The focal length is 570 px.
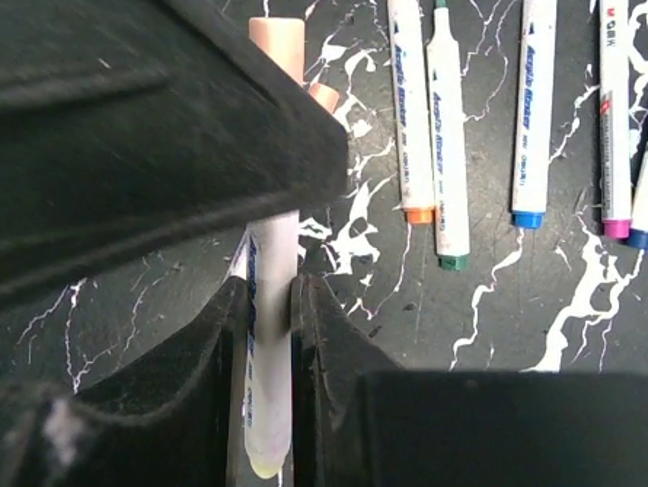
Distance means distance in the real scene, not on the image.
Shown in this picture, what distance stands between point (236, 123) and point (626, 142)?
198 millimetres

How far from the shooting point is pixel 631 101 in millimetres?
235

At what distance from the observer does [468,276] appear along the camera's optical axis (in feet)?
0.802

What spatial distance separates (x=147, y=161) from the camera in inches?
3.03

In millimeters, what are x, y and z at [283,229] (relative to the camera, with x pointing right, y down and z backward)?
(-10, -3, -135)

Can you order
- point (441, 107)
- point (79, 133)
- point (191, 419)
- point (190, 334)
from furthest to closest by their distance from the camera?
point (441, 107) → point (190, 334) → point (79, 133) → point (191, 419)

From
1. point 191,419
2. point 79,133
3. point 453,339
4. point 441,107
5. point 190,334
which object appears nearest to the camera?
point 191,419

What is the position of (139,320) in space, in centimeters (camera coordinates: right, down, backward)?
(-8.1, 3.4, -25.1)

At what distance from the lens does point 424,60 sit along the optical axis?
9.24 inches

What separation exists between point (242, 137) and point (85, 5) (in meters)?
0.027

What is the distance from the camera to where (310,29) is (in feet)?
0.773

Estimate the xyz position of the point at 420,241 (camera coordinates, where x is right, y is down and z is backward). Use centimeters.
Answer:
(4.0, -0.1, -24.4)

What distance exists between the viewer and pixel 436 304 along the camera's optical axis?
0.807 ft

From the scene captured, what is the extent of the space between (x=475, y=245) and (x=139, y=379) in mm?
188

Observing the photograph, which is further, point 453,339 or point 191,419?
point 453,339

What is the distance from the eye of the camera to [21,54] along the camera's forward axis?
0.064 m

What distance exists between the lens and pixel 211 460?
2.58 inches

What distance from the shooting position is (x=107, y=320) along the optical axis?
25.1 centimetres

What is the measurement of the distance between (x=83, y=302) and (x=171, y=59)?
204 mm

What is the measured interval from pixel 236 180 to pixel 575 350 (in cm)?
20.8

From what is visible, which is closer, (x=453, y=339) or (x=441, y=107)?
(x=441, y=107)

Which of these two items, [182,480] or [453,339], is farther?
[453,339]

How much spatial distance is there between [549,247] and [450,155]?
5.9 centimetres
